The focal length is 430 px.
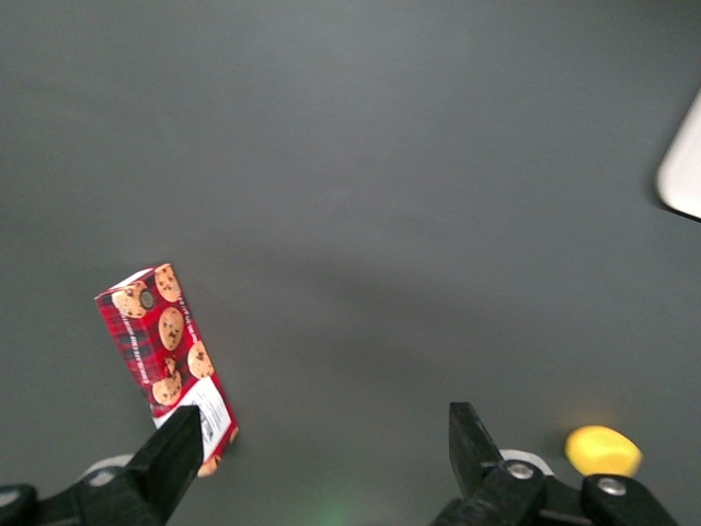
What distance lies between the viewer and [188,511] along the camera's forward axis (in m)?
0.61

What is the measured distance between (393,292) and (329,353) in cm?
11.4

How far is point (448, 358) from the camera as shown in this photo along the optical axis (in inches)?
20.68

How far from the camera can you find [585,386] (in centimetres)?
52.8

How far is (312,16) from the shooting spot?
0.42 m

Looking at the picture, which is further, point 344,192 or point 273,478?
point 273,478

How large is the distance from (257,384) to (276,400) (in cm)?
3.3

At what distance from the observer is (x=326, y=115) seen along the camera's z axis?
17.68 inches

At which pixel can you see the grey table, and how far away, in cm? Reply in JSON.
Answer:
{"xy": [360, 164], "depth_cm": 46.2}

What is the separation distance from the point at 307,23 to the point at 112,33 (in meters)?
0.20

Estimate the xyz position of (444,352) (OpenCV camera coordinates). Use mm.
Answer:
(111, 103, 523)

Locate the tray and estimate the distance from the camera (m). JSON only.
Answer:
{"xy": [685, 173], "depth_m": 0.449}

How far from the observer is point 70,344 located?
54.4 centimetres

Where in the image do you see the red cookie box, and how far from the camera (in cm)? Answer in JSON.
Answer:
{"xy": [165, 353], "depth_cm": 47.6}

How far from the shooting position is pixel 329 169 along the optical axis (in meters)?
0.47

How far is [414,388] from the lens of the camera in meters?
0.54

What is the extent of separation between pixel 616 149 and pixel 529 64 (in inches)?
5.11

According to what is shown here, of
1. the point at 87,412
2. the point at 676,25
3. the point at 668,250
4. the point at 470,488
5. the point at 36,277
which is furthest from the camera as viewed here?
the point at 87,412

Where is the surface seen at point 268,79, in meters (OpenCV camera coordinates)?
(-0.088, -0.197, 0.441)

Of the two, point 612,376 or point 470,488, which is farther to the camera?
point 612,376
